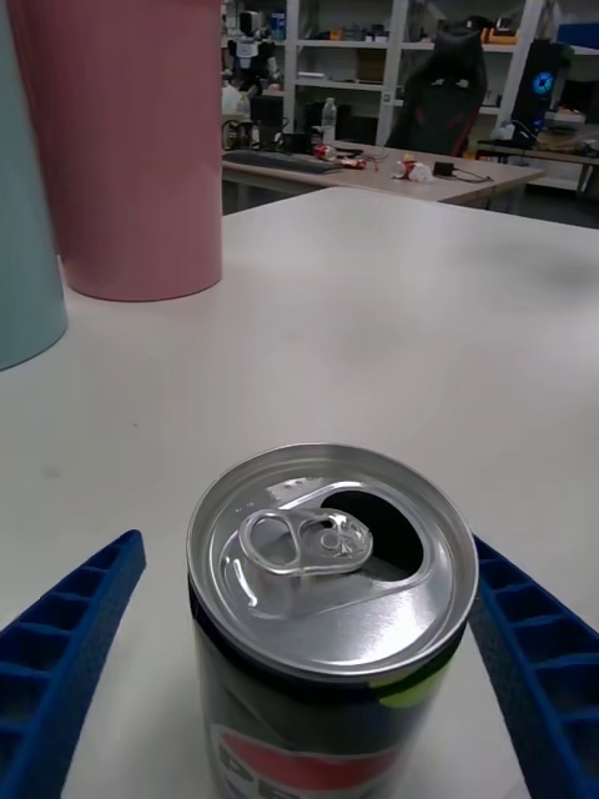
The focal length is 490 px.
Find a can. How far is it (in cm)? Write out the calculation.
Position in the image: (331, 587)
Edges: (194, 621), (466, 621)
Apparent size = 466 - 194 = 272 px
Actual size ~ 4.5 cm
Depth = focal length * actual size / apparent size = 490 * 4.5 / 272 = 8.1 cm
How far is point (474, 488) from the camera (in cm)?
25.5
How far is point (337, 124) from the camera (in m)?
6.651
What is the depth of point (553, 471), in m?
0.271
